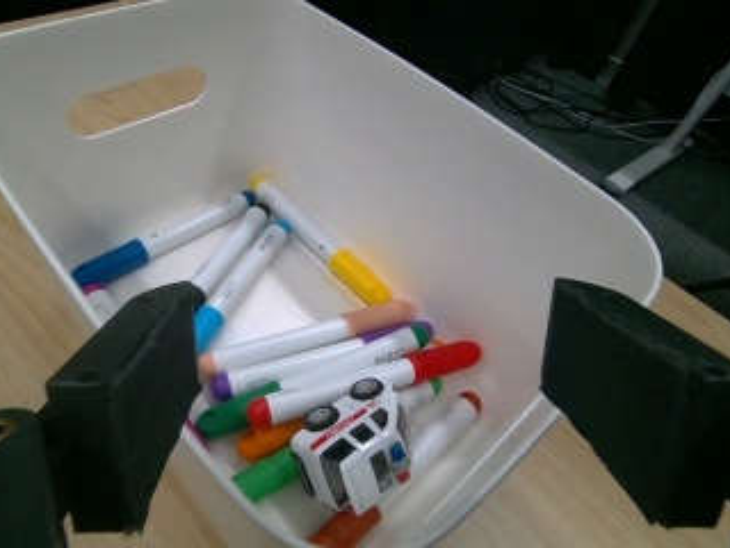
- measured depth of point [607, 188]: 160.8 cm
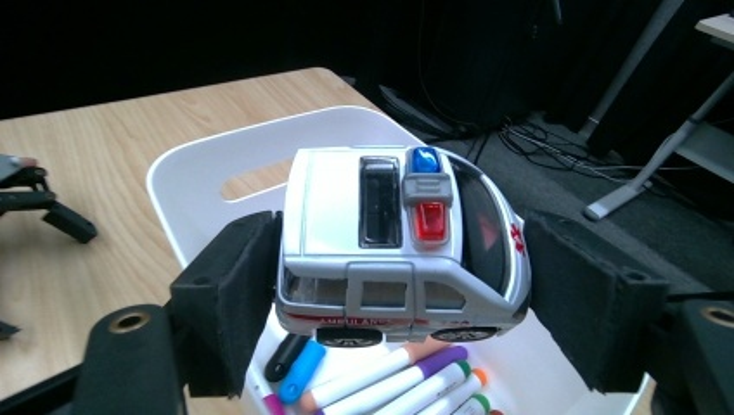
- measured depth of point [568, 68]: 191.9 cm
